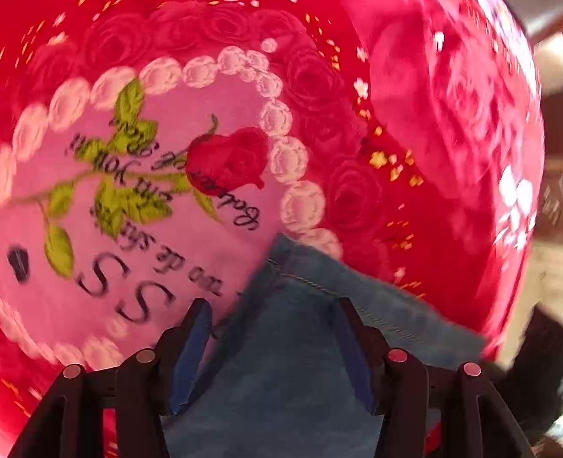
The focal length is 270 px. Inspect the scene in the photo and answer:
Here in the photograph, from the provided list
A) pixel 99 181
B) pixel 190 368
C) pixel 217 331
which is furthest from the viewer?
pixel 217 331

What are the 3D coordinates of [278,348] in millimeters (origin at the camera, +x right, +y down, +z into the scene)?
(-2, 63, 132)

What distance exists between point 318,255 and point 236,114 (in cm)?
8.2

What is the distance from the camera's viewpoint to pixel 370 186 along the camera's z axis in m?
0.147

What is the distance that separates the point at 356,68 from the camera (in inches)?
5.57

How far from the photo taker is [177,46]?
11.0 centimetres

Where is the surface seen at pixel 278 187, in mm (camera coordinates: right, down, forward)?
(-2, -20, 131)

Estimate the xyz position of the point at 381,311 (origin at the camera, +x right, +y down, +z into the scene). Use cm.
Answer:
(6.0, 4.8, 14.5)

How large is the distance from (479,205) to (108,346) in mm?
285

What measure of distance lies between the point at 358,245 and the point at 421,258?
0.181 feet

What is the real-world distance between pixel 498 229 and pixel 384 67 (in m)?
0.185

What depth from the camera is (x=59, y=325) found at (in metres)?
0.100

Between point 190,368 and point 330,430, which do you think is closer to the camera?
point 190,368

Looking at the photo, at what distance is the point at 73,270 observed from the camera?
10.3 cm

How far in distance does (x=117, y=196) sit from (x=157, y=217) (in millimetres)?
23

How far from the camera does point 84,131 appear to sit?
9.9 cm

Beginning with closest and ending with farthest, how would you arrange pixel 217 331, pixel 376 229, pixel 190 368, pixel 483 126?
1. pixel 190 368
2. pixel 217 331
3. pixel 376 229
4. pixel 483 126

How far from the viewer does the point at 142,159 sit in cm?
11.1

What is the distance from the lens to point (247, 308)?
0.426ft

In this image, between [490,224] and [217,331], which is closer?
[217,331]

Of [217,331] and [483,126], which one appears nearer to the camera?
[217,331]

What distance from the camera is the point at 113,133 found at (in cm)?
10.4

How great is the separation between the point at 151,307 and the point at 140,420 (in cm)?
7.6
